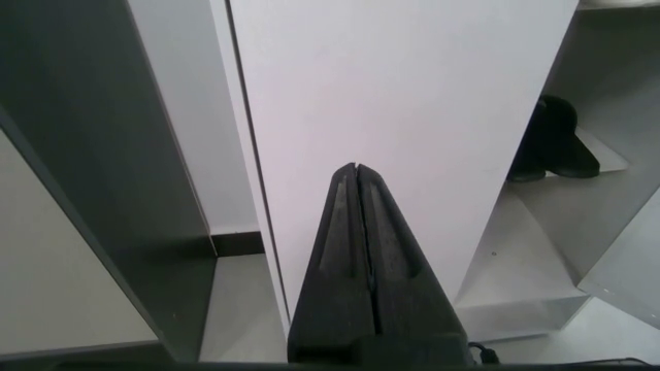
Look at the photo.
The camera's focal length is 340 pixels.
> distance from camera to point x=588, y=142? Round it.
About 50 cm from the camera.
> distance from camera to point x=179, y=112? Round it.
About 57 cm from the camera.
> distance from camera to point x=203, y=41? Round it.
About 50 cm from the camera.
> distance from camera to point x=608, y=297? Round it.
About 52 cm from the camera.
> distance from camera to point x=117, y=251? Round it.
About 40 cm from the camera.
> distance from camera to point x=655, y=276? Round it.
About 47 cm from the camera.
